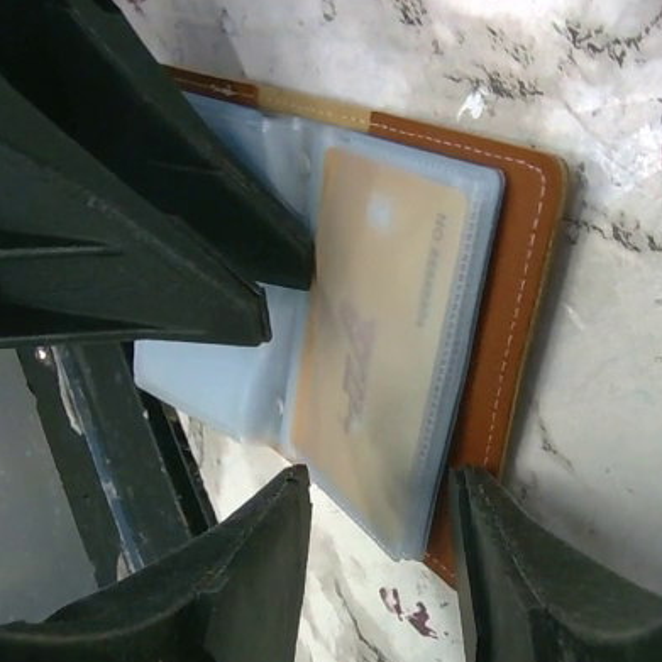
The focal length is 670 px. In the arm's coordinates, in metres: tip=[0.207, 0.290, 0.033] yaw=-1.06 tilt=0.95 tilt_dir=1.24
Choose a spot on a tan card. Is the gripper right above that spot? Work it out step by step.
Tan card: at (391, 224)
Where the gripper would land: (414, 470)
Offset right in the picture ≈ -0.006 m
Offset up in the picture ≈ 0.056 m
Picture right, in the arm's axes = (cos(yaw), sin(yaw)) = (cos(-1.06), sin(-1.06)) = (0.489, -0.872)
Picture up, in the arm's axes = (-sin(yaw), cos(yaw)) = (0.872, 0.489)
Move = offset right * picture right + offset up * picture up = -0.006 * (0.489, -0.872) + 0.056 * (0.872, 0.489) = (0.046, 0.033) m
Goal = tip + move = (0.207, 0.290) + (0.046, 0.033) = (0.253, 0.323) m
Length of the move = sqrt(0.046^2 + 0.033^2) = 0.057 m
Lined up (within 0.02 m)? 0.057 >= 0.02, so no
